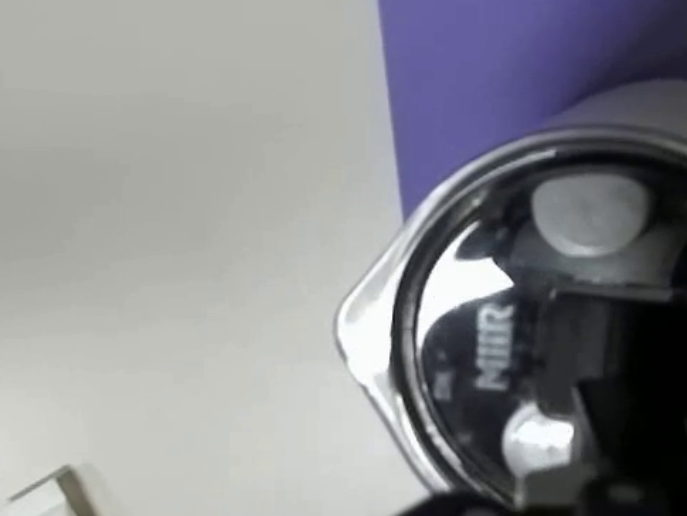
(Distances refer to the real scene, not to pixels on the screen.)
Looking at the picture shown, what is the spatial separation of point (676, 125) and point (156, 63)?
17.9 cm

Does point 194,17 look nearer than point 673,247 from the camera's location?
No

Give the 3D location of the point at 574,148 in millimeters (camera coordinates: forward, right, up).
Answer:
(178, 40, 19)

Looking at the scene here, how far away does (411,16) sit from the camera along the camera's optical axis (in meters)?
0.28

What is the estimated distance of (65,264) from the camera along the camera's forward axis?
349 millimetres

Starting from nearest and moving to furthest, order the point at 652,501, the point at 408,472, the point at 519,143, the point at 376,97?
the point at 652,501 → the point at 519,143 → the point at 376,97 → the point at 408,472

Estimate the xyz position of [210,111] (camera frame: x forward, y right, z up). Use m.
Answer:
(0.314, -0.038, 0.043)

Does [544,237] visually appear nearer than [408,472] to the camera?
Yes

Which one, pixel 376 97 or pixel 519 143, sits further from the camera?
pixel 376 97

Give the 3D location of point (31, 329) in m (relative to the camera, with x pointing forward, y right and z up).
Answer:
(0.362, -0.104, -0.025)

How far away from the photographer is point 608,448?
0.458 feet

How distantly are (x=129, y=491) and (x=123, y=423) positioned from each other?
0.03 metres

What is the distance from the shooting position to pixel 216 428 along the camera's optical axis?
0.34 meters

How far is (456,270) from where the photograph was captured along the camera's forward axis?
0.622ft

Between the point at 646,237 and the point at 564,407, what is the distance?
0.114 ft

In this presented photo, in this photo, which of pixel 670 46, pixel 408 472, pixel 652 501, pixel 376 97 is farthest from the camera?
pixel 408 472

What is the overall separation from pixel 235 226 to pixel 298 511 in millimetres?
95

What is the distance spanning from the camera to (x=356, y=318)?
19.8 cm

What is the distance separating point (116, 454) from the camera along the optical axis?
0.36 metres

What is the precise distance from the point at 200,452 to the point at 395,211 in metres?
0.11

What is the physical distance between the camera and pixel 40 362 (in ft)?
1.19

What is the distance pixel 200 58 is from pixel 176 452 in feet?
0.42

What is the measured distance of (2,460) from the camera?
0.38 m
